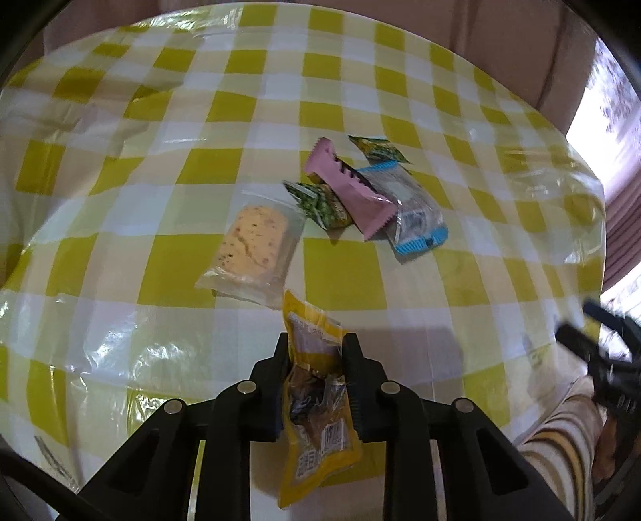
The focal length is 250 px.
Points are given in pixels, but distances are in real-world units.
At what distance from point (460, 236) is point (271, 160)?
19.5 centimetres

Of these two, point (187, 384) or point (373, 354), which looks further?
point (373, 354)

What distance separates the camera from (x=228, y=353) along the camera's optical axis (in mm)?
127

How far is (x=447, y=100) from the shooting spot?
294 millimetres

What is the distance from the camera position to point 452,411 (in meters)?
0.06

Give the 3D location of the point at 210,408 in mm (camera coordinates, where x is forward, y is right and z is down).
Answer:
(68, -35, 45)

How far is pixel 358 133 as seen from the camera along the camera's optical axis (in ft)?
0.84

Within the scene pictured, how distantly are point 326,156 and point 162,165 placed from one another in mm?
154

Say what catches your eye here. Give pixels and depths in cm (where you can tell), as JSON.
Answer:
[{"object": "blue-edged clear packet", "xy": [413, 209]}, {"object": "pink wrapper", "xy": [353, 192], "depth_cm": 16.6}, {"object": "green packet", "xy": [325, 204], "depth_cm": 17.2}, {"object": "clear-wrapped biscuit", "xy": [252, 253]}, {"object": "yellow snack packet", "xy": [317, 405]}]

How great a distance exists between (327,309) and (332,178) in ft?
0.31

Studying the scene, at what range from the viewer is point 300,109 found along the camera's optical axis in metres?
0.25

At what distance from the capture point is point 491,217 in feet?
0.80

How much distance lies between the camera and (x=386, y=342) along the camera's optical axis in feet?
0.49

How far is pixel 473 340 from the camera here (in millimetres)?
161

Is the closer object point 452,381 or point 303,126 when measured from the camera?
point 452,381

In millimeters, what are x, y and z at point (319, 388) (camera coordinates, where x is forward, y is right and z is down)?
(87, 1, 43)

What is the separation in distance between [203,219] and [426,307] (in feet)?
0.57

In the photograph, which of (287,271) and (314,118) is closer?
(287,271)
